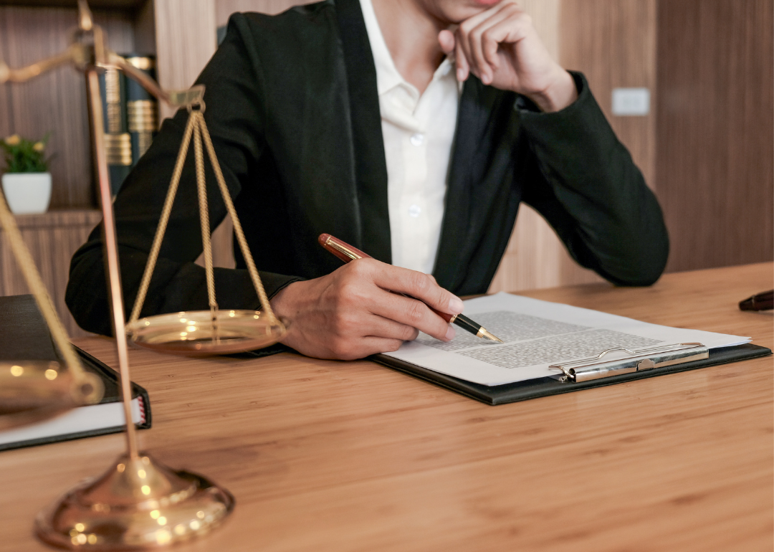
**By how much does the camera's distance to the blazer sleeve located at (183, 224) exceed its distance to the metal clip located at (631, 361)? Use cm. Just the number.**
29.0

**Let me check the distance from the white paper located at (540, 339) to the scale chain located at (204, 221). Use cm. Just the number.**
30.0

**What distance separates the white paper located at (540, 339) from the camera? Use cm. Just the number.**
78.5

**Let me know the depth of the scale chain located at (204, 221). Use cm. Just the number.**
59.1

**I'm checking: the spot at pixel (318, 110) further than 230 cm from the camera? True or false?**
false

